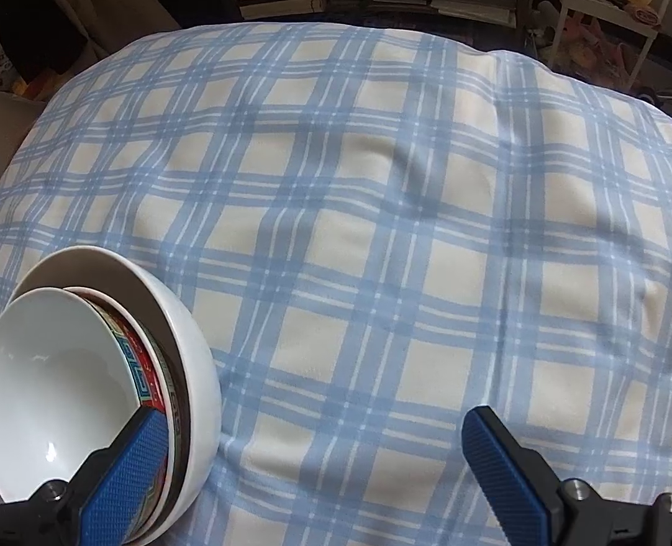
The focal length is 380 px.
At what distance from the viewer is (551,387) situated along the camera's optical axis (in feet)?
0.467

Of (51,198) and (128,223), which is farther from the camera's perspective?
(51,198)

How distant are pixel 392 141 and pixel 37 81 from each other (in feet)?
3.293

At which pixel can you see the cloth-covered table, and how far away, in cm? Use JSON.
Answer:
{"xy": [410, 295], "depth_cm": 17.3}

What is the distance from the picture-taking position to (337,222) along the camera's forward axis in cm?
18.9

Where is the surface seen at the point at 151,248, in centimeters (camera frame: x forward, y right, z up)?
(20.6, -10.8, 1.6)

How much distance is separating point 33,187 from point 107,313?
0.251 m

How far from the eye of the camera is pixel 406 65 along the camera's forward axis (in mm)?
223

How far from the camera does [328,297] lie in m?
0.176

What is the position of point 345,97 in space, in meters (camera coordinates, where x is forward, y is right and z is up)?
(0.218, 0.006, 0.108)

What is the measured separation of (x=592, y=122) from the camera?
0.189m

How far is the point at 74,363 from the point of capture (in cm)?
13.9

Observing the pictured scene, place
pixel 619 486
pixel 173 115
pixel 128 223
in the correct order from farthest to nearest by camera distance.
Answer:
1. pixel 173 115
2. pixel 128 223
3. pixel 619 486

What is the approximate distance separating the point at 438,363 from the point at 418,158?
0.348ft

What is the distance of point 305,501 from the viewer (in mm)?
147

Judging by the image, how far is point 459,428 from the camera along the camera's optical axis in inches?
5.74

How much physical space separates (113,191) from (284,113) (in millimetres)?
129

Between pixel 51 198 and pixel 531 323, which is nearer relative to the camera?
pixel 531 323
